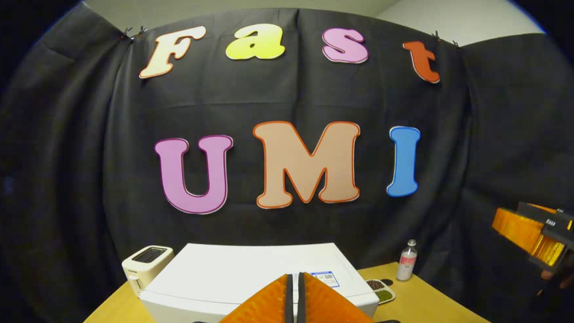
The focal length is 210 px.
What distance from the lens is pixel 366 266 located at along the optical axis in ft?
2.209

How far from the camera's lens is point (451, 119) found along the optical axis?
671 millimetres

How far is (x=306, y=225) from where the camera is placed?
65.6 centimetres

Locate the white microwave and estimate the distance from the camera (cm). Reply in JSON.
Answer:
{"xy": [241, 275], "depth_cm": 32.5}

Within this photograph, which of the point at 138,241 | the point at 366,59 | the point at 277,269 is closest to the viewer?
the point at 277,269

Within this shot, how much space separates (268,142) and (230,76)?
0.312 meters

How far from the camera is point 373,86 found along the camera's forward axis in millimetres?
702

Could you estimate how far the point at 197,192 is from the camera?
650mm

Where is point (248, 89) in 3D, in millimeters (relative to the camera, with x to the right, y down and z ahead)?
(-130, -279, 666)

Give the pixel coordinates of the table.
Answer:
(437, 320)

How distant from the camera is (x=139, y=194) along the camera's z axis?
2.045 feet

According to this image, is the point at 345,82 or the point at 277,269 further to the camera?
the point at 345,82

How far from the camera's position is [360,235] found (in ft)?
2.194

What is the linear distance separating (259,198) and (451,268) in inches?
36.53

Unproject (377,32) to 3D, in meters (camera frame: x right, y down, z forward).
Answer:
(0.410, -0.698, 0.731)

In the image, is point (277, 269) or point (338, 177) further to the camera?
point (338, 177)

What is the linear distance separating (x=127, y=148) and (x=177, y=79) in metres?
0.343

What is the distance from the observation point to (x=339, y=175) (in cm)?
66.5

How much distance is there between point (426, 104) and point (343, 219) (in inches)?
25.25
